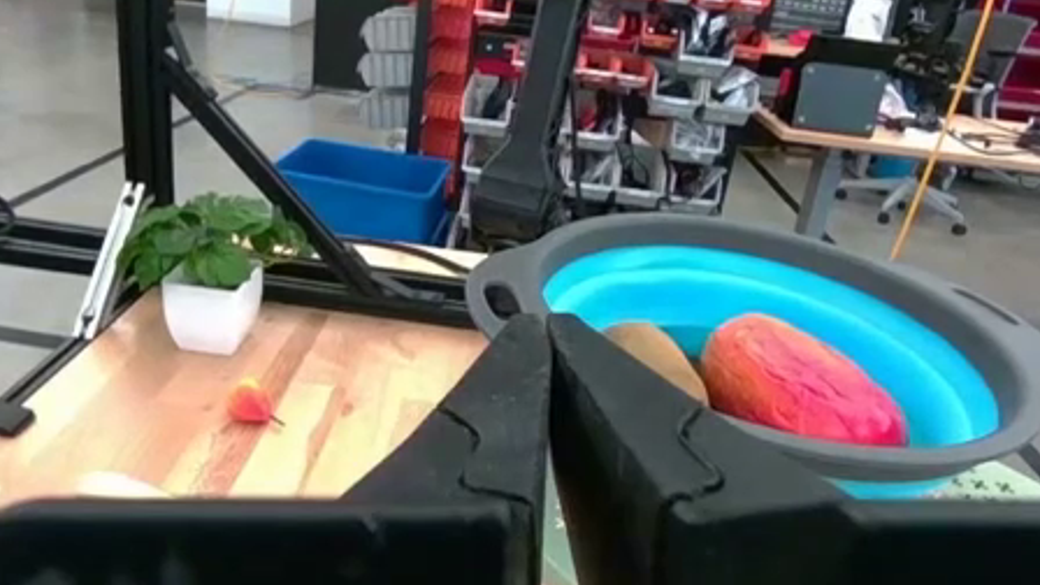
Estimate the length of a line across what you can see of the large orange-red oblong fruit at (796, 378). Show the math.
True size ≈ 7.9 cm
Opposite edges: (705, 354), (897, 406)
Size in pixels = sqrt((897 - 705)^2 + (406 - 354)^2) = 199 px
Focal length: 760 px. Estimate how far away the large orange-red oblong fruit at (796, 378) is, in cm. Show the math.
Depth = focal length * true size / size in pixels = 760 * 7.9 / 199 = 30.2 cm
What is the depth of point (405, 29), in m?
2.695
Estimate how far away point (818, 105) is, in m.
2.123
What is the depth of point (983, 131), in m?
2.334
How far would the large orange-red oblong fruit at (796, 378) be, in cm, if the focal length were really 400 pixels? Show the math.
Depth = focal length * true size / size in pixels = 400 * 7.9 / 199 = 15.9 cm
